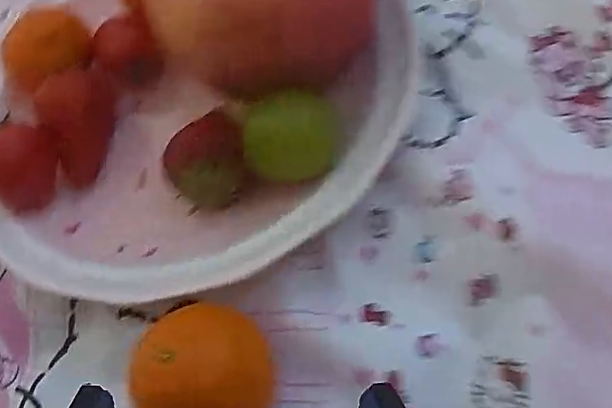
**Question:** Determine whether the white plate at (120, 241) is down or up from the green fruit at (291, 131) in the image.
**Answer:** Down.

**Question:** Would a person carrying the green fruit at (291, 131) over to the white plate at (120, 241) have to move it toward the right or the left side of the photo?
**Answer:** Left.

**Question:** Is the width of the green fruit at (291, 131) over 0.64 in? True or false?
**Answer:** True.

